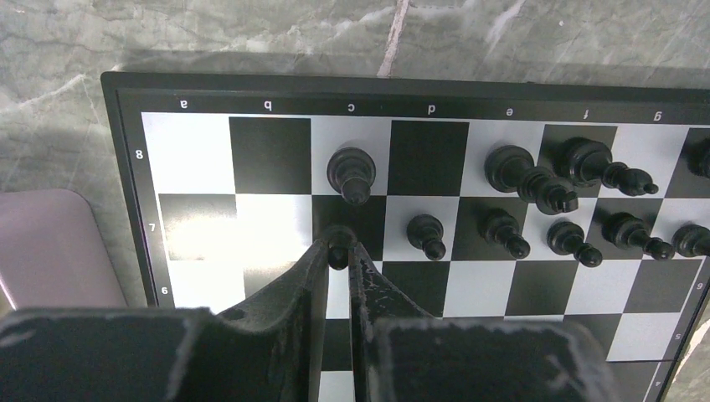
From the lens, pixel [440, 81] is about 14.1 centimetres away.
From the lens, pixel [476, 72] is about 15.4 centimetres away.
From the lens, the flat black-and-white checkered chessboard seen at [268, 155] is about 14.5 centimetres away.
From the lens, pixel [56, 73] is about 14.5 centimetres away.
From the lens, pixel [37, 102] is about 14.9 centimetres away.
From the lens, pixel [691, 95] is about 14.7 centimetres away.
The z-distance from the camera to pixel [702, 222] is 16.8 centimetres.
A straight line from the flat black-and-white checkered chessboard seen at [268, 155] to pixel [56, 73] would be 9.3 centimetres long.
